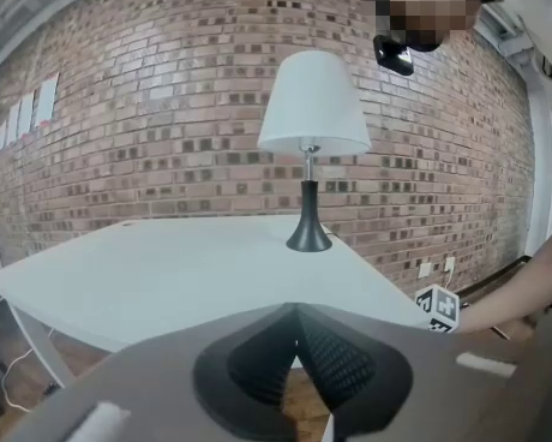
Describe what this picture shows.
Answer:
A gripper's-eye view of a white table with a lamp on it in front of a brick wall, with a person partly visible at the right.
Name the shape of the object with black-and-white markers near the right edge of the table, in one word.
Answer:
Cube
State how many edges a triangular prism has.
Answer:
Nine edges
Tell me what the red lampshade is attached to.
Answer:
The lampshade is white; it's on a dark base.
How far is pixel (253, 225) from where the picture was taken?
Answer:
56.8cm
